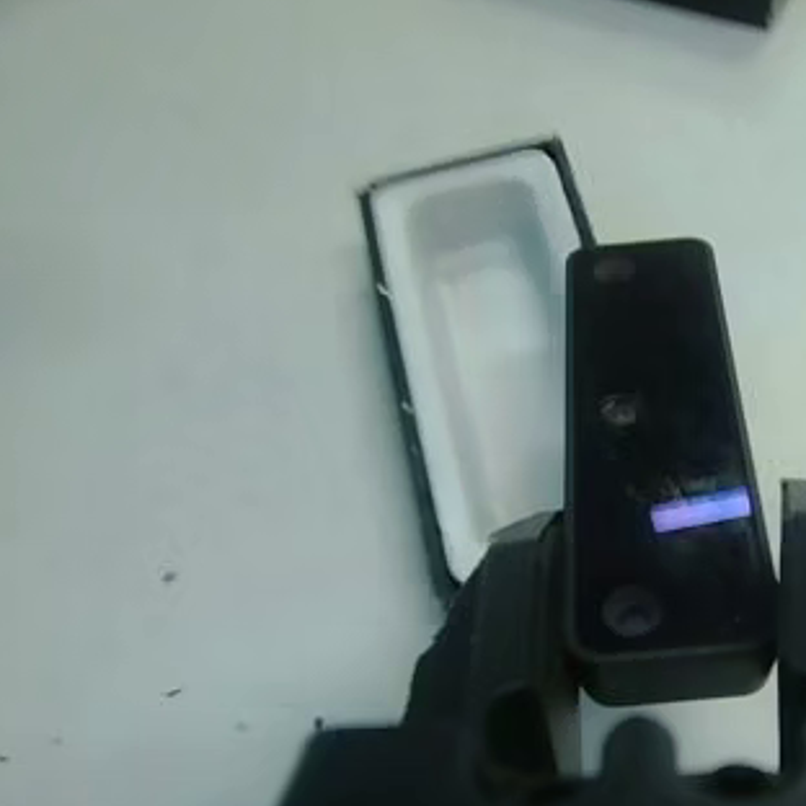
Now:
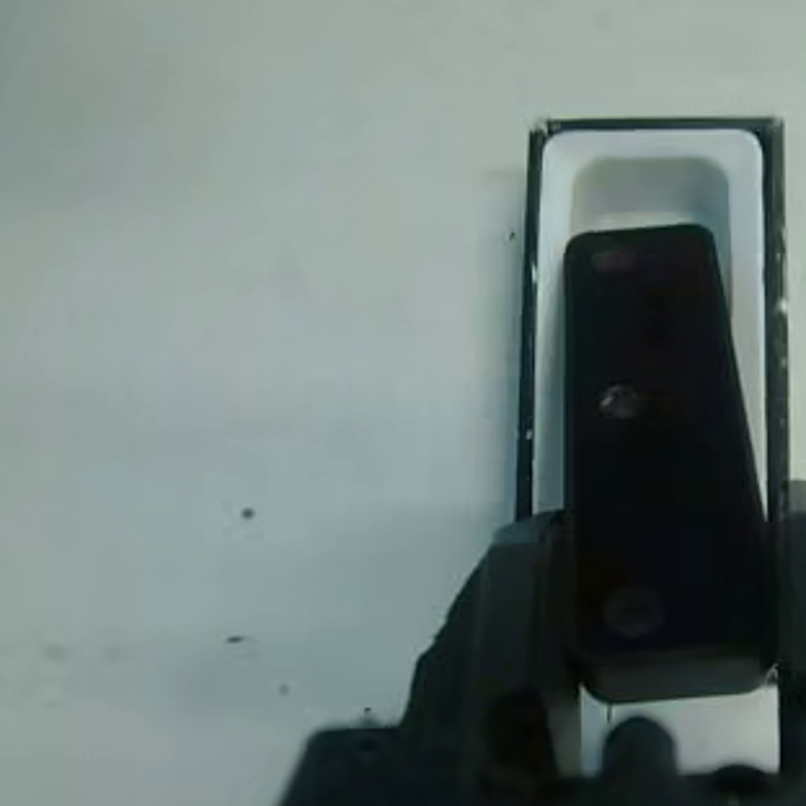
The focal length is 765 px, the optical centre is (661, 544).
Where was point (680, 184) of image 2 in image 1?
[495, 207]
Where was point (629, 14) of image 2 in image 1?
[424, 117]
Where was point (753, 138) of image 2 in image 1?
[543, 154]
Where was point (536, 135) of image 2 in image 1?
[363, 195]
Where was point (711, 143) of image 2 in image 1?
[511, 166]
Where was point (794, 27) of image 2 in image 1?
[558, 92]
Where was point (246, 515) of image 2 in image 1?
[169, 580]
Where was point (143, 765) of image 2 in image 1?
out of view
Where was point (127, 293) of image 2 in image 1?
[32, 429]
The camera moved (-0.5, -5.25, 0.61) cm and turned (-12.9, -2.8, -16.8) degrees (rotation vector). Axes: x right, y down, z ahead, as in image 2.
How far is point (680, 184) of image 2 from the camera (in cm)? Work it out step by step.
In image 1: (495, 207)
Lens distortion: small
Corrected for the turn = (495, 207) rotated by (12.9, 2.8, 16.8) degrees = (658, -55)
Disparity in y = -55 - 184 = -239 px
Pixels from centre = -55 - 544 = -599 px
Depth = (focal length × move down - pixels from centre × move ahead) / disparity = (765 × (-5.25) - (-599) × 0.61) / (-239) = (-4016.25 - (-365.39)) / (-239) = -3650.86 / (-239) = 15.3 cm
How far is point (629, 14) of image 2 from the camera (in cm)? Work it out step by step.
In image 1: (424, 117)
Lens distortion: small
Corrected for the turn = (424, 117) rotated by (12.9, 2.8, 16.8) degrees = (608, -196)
Disparity in y = -196 - 14 = -210 px
Pixels from centre = -196 - 544 = -740 px
Depth = (focal length × move down - pixels from centre × move ahead) / disparity = (765 × (-5.25) - (-740) × 0.61) / (-210) = (-4016.25 - (-451.4)) / (-210) = -3564.85 / (-210) = 17.0 cm
